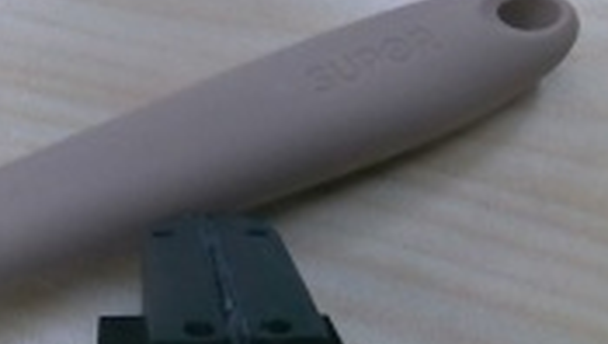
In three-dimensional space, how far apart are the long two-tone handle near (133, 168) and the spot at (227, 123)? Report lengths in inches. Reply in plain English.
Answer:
In the real scene, the long two-tone handle near (133, 168) and the spot at (227, 123) are separated by 0.8 in, point to point.
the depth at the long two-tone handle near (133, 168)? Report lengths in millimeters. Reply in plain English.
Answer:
The distance between the lens and the long two-tone handle near (133, 168) is 99 mm.
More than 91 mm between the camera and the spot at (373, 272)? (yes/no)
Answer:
Yes.
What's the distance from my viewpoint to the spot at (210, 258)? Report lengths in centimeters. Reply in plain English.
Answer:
The spot at (210, 258) appears at a camera distance of 8.7 cm.
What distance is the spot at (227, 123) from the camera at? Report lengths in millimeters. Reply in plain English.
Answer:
The spot at (227, 123) sits 113 mm from the camera.
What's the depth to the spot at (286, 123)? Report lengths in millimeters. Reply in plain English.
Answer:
The distance between the lens and the spot at (286, 123) is 117 mm.
